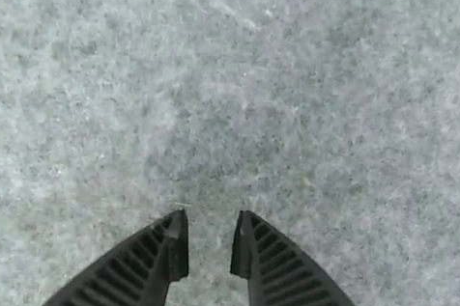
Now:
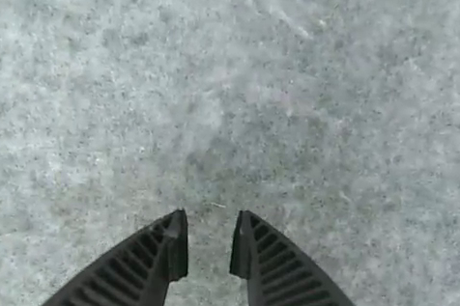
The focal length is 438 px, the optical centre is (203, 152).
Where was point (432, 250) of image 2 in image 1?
[405, 227]
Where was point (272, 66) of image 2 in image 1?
[223, 61]
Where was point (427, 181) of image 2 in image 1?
[392, 159]
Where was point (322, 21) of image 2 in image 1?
[268, 11]
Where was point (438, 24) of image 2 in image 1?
[386, 2]
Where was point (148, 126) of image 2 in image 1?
[105, 134]
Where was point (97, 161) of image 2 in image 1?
[58, 173]
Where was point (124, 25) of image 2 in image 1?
[72, 37]
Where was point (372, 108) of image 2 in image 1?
[329, 92]
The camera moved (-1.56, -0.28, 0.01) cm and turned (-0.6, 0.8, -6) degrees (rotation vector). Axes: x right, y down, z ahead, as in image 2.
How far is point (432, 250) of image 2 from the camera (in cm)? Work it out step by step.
Match in image 1: (405, 227)
Lens distortion: small
With the camera's turn undone = (405, 227) rotated by (0.6, -0.8, 6) degrees = (389, 242)
Shift in x = 389 - 432 = -43 px
Pixels from centre = 389 - 203 = 186 px
Depth = (focal length · move right - pixels from centre · move ahead) / shift = (438 · (-1.56) - 186 · 0.01) / (-43) = (-683.28 - 1.86) / (-43) = -685.14 / (-43) = 15.9 cm
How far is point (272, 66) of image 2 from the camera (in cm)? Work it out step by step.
Match in image 1: (223, 61)
Lens distortion: small
With the camera's turn undone = (223, 61) rotated by (0.6, -0.8, 6) degrees = (227, 59)
Shift in x = 227 - 272 = -45 px
Pixels from centre = 227 - 203 = 24 px
Depth = (focal length · move right - pixels from centre · move ahead) / shift = (438 · (-1.56) - 24 · 0.01) / (-45) = (-683.28 - 0.24) / (-45) = -683.52 / (-45) = 15.2 cm
